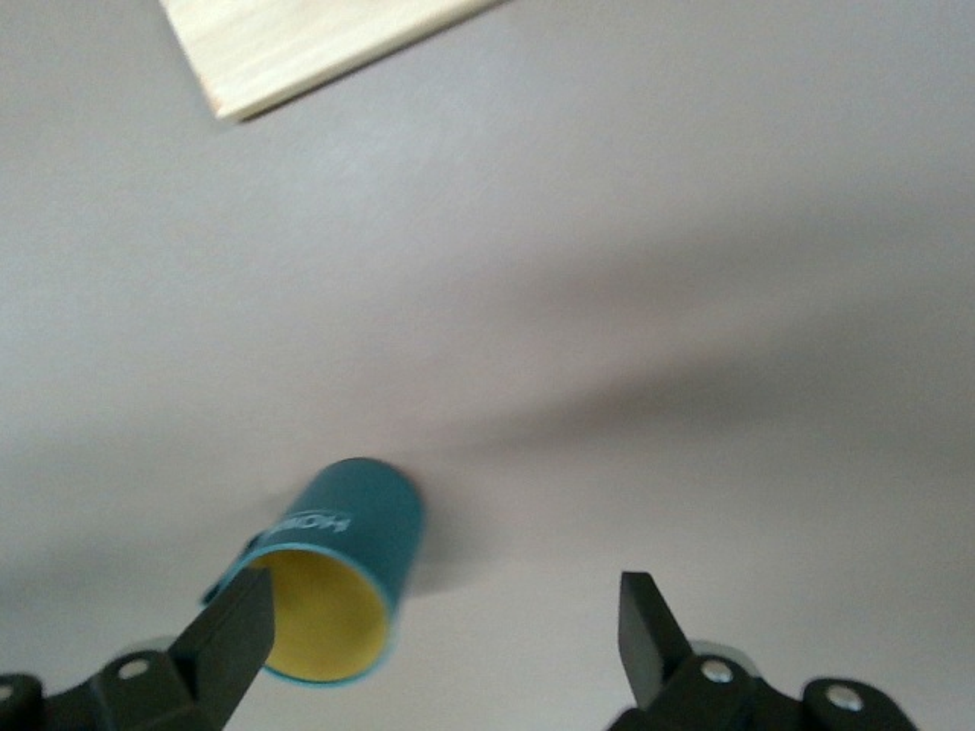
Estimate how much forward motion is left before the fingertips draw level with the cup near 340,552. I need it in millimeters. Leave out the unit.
83

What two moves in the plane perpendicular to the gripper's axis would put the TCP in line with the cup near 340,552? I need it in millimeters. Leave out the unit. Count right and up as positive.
-52, -28

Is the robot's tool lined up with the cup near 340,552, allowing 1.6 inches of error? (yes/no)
No.

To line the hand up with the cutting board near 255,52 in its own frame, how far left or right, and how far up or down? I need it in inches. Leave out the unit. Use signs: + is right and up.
-3.9, 7.6

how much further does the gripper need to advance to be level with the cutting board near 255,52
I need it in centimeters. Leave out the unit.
13.6

